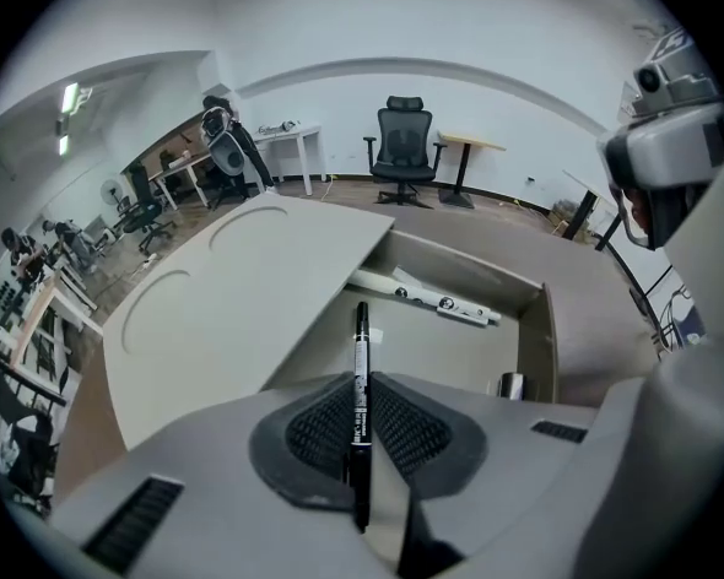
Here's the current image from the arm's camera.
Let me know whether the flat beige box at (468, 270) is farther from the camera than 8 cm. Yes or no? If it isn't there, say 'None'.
Yes
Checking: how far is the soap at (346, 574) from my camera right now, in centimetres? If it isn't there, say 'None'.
None
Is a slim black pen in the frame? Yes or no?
Yes
